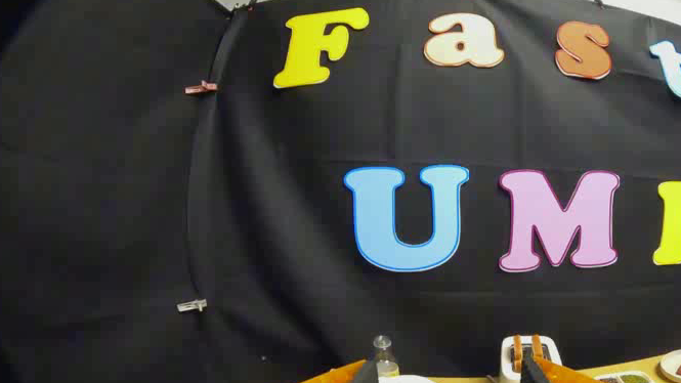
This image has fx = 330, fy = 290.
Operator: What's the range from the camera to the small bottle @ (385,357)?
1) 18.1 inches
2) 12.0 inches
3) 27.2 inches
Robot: 3
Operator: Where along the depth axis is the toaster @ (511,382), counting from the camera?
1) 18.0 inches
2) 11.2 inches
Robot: 1
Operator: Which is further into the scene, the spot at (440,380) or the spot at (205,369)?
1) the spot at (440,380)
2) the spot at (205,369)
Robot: 2
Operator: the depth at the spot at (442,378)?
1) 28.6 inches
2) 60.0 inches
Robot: 1
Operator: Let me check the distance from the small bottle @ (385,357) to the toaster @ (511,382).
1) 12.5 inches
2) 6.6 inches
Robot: 1
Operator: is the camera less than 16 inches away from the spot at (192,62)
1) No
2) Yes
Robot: 1
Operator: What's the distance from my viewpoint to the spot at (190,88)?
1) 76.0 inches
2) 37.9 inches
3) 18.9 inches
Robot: 2
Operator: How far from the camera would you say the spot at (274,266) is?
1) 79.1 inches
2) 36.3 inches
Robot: 2
